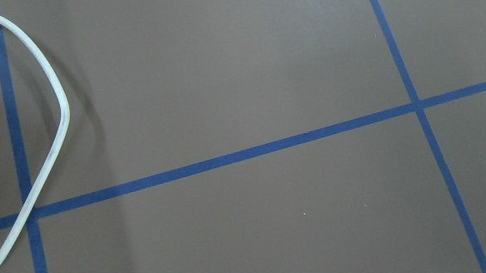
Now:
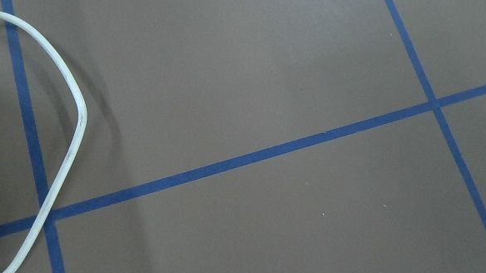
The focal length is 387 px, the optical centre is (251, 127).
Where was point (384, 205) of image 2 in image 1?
[365, 205]
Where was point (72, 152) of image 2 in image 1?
[55, 151]
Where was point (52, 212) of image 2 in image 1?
[34, 210]
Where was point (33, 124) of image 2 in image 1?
[17, 123]
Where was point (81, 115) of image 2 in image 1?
[63, 114]
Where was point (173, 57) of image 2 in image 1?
[158, 57]
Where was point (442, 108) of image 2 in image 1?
[424, 109]
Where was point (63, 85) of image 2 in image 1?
[47, 84]
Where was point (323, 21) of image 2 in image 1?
[307, 22]
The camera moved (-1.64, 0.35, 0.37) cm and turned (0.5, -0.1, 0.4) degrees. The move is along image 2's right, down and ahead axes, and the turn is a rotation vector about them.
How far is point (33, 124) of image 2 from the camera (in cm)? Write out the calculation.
Same point in image 1: (17, 123)
Lens distortion: small
Without the rotation = (17, 123) rotated by (-0.5, 0.1, -0.4) degrees = (18, 128)
Parallax in x = 18 − 33 = -15 px
Pixels from centre = 18 − 251 = -233 px
Depth = (focal length × move right − pixels from centre × move ahead) ÷ parallax = (387 × (-1.64) − (-233) × 0.37) ÷ (-15) = (-634.68 − (-86.21)) ÷ (-15) = -548.47 ÷ (-15) = 36.6 cm
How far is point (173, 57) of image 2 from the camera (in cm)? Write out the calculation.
Same point in image 1: (158, 57)
Lens distortion: small
Without the rotation = (158, 57) rotated by (-0.5, 0.1, -0.4) degrees = (158, 61)
Parallax in x = 158 − 173 = -15 px
Pixels from centre = 158 − 251 = -93 px
Depth = (focal length × move right − pixels from centre × move ahead) ÷ parallax = (387 × (-1.64) − (-93) × 0.37) ÷ (-15) = (-634.68 − (-34.41)) ÷ (-15) = -600.27 ÷ (-15) = 40.0 cm
